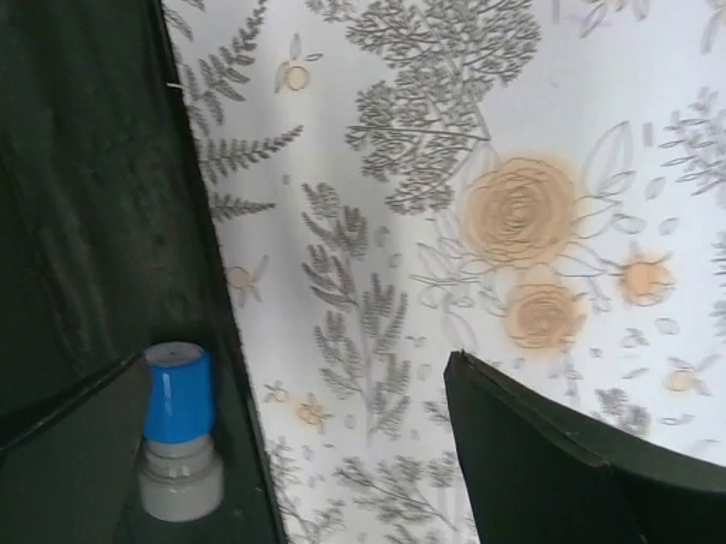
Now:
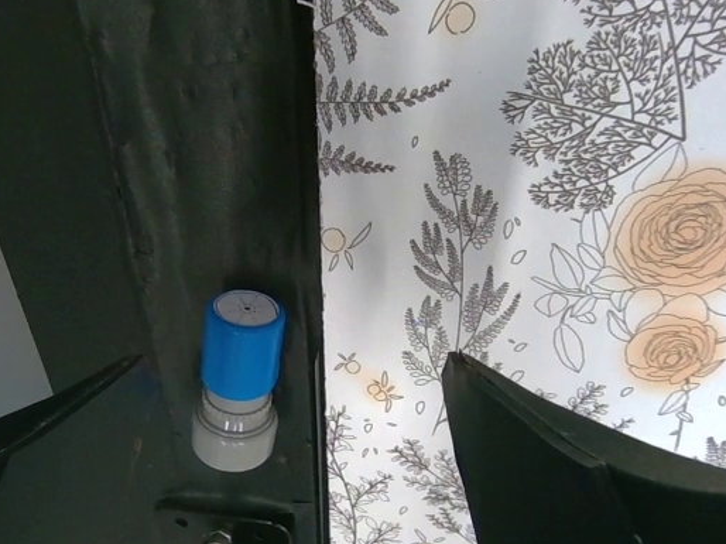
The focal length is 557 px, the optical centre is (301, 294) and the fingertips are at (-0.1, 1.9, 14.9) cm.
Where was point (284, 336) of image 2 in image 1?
[213, 378]
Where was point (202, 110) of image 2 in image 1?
[107, 187]
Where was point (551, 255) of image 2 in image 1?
[420, 253]
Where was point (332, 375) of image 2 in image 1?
[264, 407]
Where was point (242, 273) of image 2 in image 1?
[164, 326]
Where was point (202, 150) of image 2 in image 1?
[111, 222]
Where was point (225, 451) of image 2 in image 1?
[176, 499]
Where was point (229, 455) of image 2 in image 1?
[181, 503]
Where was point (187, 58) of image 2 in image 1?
[87, 146]
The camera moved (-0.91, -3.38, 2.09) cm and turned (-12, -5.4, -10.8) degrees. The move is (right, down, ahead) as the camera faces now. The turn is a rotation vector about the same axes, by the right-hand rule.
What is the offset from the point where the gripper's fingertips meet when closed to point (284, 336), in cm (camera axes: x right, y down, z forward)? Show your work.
Same point in image 1: (213, 378)
Lens distortion: small
Corrected for the turn = (213, 378) rotated by (12, 5.4, 10.8) degrees = (263, 248)
Disparity in y = 248 - 336 = -88 px
Pixels from centre = 248 - 294 = -46 px
Depth = (focal length * move down - pixels from centre * move ahead) / disparity = (557 * (-3.38) - (-46) * 2.09) / (-88) = (-1882.66 - (-96.14)) / (-88) = -1786.52 / (-88) = 20.3 cm
Right of the camera = (x - centre x) * depth / focal length = (284 - 301) * 20.3 / 557 = -0.6 cm
Down from the camera = (y - centre y) * depth / focal length = (336 - 294) * 20.3 / 557 = 1.5 cm
From the fingertips = (right, down, depth) - fingertips = (-0.6, 1.5, 20.3) - (-0.1, 1.9, 14.9) = (-0.5, -0.4, 5.4) cm
Would the fingertips close on that exact spot? no
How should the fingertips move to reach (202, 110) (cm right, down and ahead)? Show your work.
Same point in image 1: (107, 187)
Lens distortion: small
Corrected for the turn = (107, 187) rotated by (12, 5.4, 10.8) degrees = (188, 32)
Disparity in y = 32 - 110 = -78 px
Pixels from centre = 32 - 294 = -262 px
Depth = (focal length * move down - pixels from centre * move ahead) / disparity = (557 * (-3.38) - (-262) * 2.09) / (-78) = (-1882.66 - (-547.58)) / (-78) = -1335.08 / (-78) = 17.1 cm
Right of the camera = (x - centre x) * depth / focal length = (202 - 301) * 17.1 / 557 = -3.0 cm
Down from the camera = (y - centre y) * depth / focal length = (110 - 294) * 17.1 / 557 = -5.6 cm
From the fingertips = (right, down, depth) - fingertips = (-3.0, -5.6, 17.1) - (-0.1, 1.9, 14.9) = (-2.9, -7.5, 2.2) cm
Would the fingertips close on that exact spot? no
